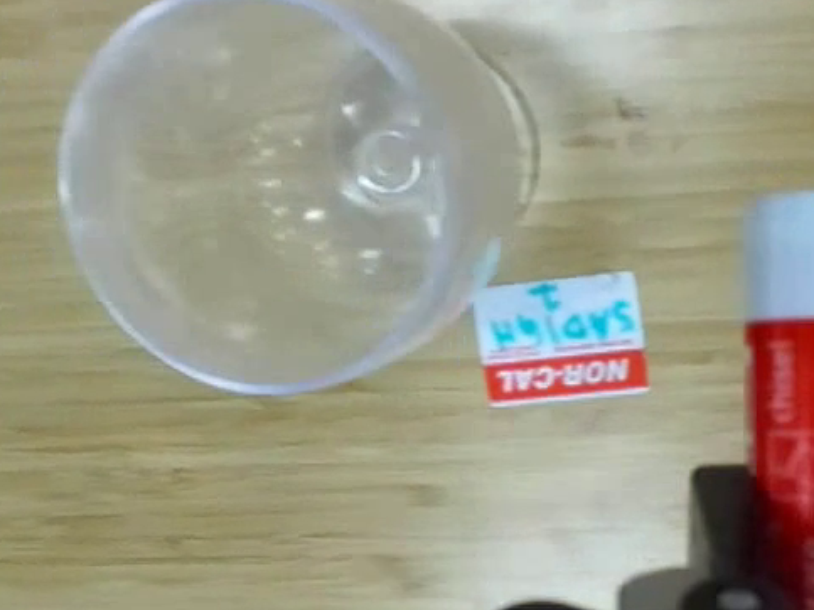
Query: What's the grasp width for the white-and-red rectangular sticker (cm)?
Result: 5.2
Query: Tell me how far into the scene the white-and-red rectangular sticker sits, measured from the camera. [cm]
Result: 38.1
